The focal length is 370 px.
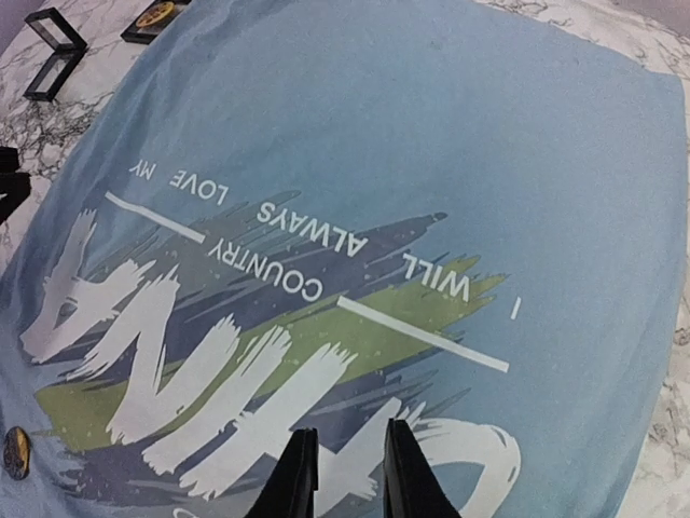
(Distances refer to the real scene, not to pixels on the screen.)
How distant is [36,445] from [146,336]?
14.3cm

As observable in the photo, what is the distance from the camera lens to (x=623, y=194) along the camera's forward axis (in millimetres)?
189

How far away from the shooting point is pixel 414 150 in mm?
215

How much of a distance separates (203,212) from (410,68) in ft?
0.561

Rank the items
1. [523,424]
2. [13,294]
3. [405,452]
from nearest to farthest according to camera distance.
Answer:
[405,452] < [523,424] < [13,294]

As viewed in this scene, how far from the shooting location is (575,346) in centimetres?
17.0

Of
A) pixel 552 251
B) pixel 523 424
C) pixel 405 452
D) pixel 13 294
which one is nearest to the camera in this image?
pixel 405 452

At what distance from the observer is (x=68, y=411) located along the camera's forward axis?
19.5 centimetres

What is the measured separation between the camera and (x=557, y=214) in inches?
7.55

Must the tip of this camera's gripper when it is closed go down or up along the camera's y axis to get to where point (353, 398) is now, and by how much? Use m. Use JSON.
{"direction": "down", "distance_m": 0.020}

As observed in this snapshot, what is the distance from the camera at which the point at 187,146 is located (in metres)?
0.240

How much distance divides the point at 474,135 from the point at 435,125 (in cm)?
2.6

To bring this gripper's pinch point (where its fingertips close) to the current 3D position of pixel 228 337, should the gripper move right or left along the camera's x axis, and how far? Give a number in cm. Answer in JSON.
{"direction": "left", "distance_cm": 6.1}

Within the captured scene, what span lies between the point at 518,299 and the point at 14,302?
1.203 ft

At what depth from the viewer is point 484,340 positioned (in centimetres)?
17.9

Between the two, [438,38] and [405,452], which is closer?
[405,452]

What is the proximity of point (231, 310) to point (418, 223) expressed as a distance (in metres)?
0.115

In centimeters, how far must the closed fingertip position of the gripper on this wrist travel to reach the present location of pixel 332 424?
8.9

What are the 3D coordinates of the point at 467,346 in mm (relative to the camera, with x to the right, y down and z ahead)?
(67, 46, 179)

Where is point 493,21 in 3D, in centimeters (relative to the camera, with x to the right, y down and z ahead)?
(12.9, -19.3, 24.3)

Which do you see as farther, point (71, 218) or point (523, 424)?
point (71, 218)

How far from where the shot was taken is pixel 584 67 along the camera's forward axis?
0.723ft

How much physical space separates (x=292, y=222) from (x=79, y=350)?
0.172 m

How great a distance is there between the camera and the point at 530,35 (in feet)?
0.771

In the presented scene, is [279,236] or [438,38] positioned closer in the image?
[279,236]

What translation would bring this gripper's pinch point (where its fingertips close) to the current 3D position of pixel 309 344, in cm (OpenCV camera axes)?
(-1.5, -0.6, 9.7)

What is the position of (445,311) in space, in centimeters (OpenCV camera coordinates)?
(5.7, 2.8, 18.6)
